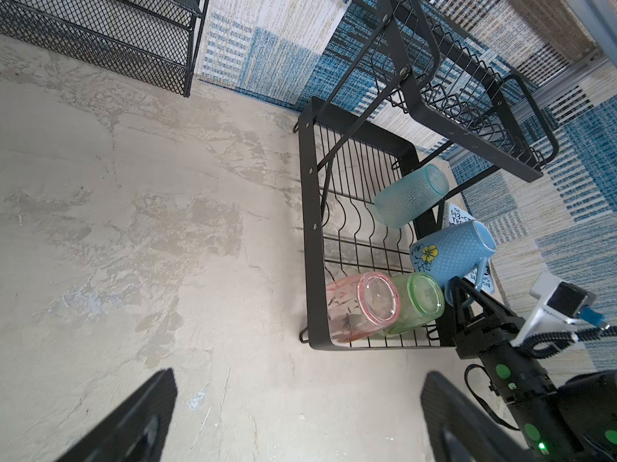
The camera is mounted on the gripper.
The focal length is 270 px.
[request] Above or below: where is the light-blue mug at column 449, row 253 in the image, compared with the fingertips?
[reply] above
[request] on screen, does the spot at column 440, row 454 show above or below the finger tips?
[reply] below
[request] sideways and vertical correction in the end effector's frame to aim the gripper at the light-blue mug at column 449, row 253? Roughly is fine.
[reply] 23 centimeters right, 13 centimeters down
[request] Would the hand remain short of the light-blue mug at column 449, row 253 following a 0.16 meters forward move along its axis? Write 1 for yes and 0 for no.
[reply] 1
